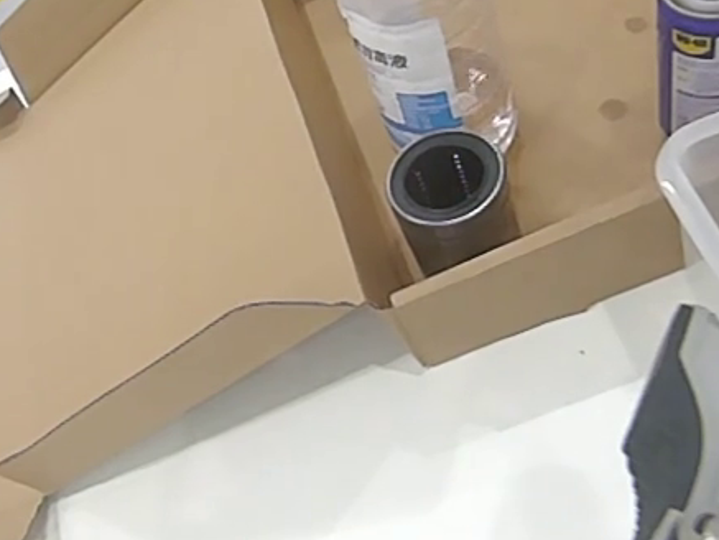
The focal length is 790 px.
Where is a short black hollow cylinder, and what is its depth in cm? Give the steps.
Pixel: (454, 193)
Edges: (395, 220), (507, 173)
Size in pixels = √((507 - 395)² + (220 - 173)²) = 121 px
Actual size ≈ 4.9 cm
Depth = focal length × actual size / size in pixels = 790 × 4.9 / 121 = 32.0 cm
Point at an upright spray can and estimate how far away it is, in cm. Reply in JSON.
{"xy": [714, 18], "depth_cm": 29.5}
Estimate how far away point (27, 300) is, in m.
0.468
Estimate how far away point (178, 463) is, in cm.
39.6
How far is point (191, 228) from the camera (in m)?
0.403
